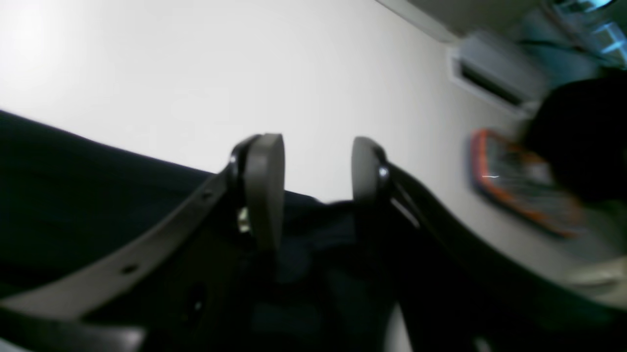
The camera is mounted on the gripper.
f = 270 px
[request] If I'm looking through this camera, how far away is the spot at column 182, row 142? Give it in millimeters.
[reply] Approx. 248 millimeters
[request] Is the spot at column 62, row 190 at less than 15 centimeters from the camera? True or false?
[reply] False
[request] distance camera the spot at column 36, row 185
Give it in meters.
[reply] Approx. 0.194 meters
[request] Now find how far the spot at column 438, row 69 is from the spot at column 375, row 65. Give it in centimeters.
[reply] Approx. 14.7 centimeters
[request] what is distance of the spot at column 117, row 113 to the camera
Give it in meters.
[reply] Approx. 0.234 meters
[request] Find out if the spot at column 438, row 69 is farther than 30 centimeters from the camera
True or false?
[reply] True
